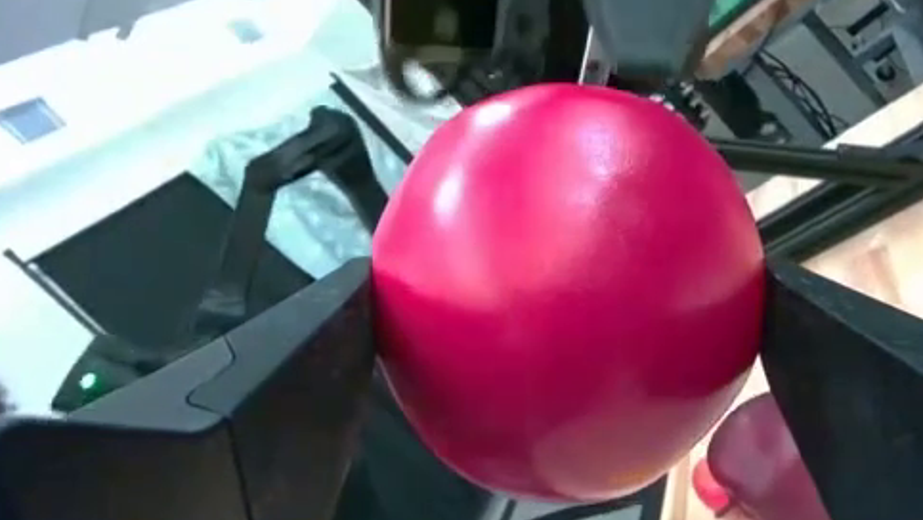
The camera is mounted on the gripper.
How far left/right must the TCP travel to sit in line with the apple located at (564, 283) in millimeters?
5 left
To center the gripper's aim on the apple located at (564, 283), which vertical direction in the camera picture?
up
